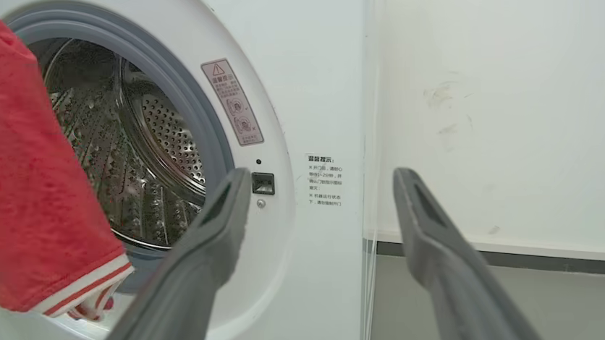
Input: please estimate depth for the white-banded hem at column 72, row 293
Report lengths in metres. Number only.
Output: 0.238
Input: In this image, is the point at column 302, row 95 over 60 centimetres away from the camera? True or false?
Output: False
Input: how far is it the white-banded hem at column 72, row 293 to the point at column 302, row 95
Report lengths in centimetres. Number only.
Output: 21.3
